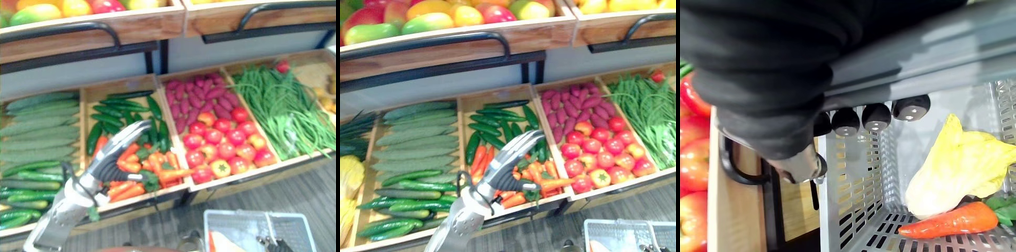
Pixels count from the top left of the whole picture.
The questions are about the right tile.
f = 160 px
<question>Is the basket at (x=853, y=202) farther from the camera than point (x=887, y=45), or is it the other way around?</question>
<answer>basket at (x=853, y=202)</answer>
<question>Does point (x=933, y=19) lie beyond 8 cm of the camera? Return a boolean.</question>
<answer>False</answer>
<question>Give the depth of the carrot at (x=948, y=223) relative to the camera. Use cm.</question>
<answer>22.0</answer>
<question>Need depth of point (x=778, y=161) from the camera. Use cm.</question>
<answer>7.2</answer>
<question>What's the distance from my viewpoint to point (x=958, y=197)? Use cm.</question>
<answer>22.9</answer>
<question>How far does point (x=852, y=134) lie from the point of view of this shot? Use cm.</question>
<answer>11.3</answer>
